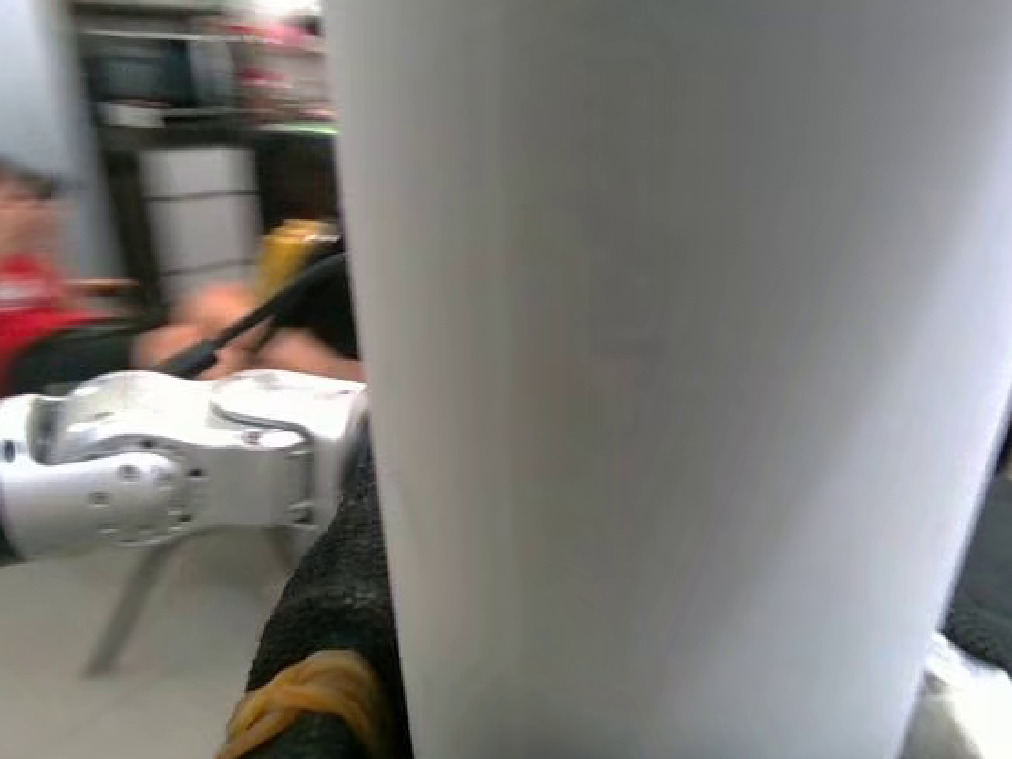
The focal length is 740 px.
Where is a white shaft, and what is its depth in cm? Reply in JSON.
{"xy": [702, 221], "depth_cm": 4.3}
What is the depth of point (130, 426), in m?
0.240
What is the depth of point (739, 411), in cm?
4.7
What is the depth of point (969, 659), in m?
0.066
